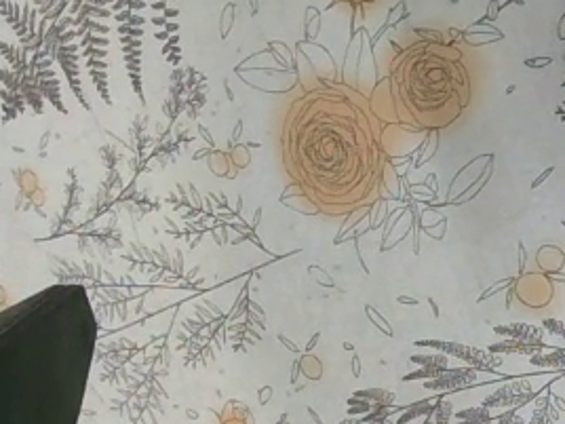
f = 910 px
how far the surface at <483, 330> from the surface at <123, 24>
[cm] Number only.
17.0
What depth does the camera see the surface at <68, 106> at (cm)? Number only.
36.3
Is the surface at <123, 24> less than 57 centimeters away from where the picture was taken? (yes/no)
yes
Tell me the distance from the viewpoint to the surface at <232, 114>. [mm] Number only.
314
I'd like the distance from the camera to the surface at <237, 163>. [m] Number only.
0.317
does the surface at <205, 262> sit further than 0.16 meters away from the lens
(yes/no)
yes
